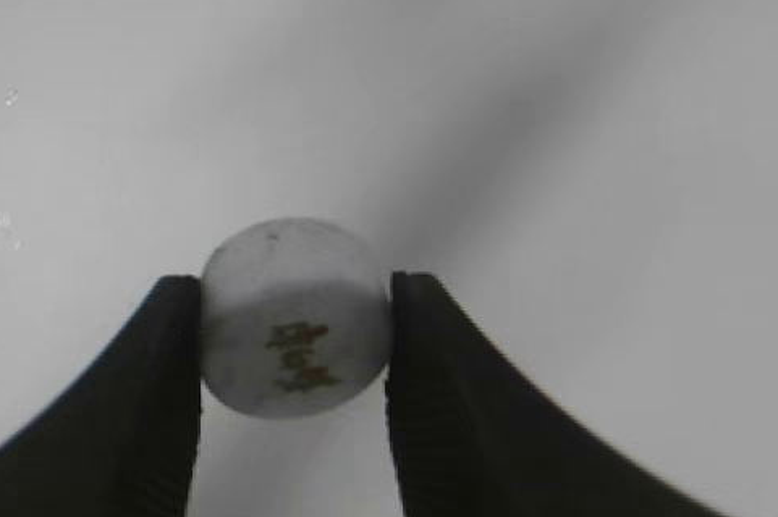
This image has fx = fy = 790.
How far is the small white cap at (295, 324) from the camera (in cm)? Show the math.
Real size ≈ 2.7 cm
Edges: (295, 217), (295, 417)
Apparent size = 417 − 217 = 200 px
Distance from the camera = focal length × real size ÷ apparent size = 790 × 2.7 ÷ 200 = 10.7 cm
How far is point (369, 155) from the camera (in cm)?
31.6
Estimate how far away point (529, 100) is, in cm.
31.9
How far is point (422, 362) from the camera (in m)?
0.094
